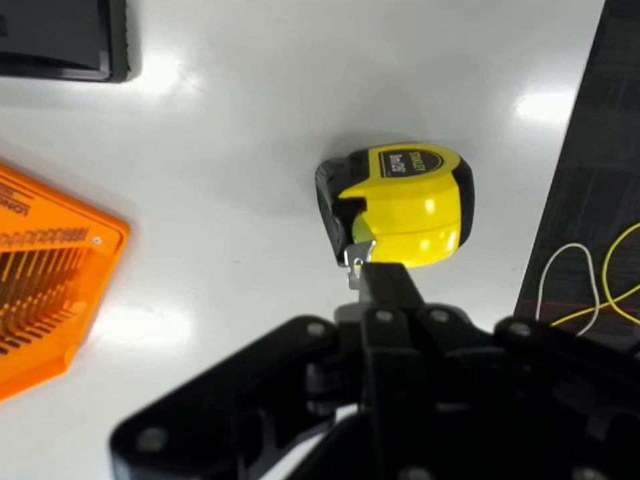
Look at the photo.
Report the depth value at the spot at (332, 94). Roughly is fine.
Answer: 0.28 m
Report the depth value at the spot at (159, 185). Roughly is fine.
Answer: 0.29 m
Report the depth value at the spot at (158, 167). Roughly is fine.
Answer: 0.29 m
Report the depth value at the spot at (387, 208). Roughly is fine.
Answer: 0.24 m
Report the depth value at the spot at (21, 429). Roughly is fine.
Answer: 0.35 m
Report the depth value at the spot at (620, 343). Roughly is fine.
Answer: 1.66 m
